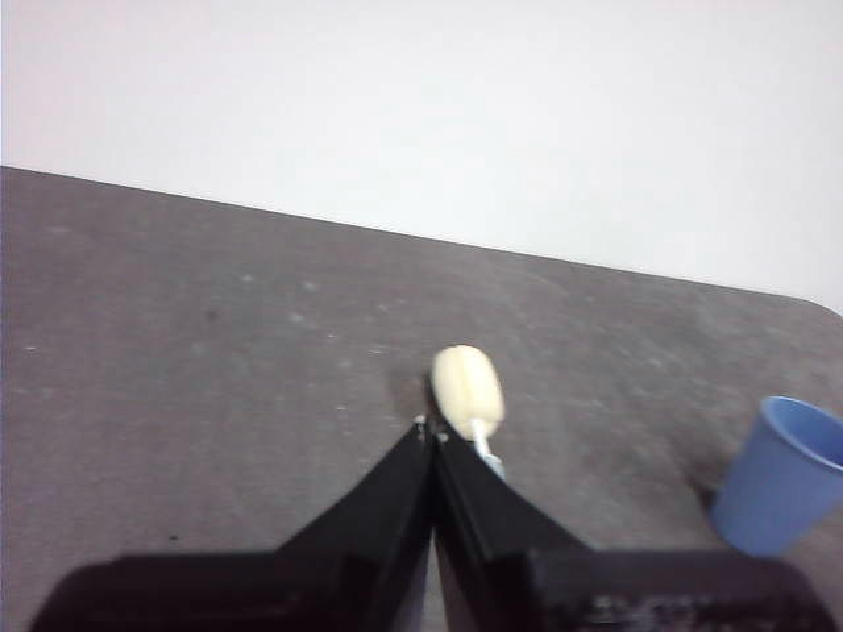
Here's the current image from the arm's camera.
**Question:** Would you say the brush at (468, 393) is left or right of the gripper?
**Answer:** right

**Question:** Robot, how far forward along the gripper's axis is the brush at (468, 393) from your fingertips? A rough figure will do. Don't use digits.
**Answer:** thirty-one centimetres

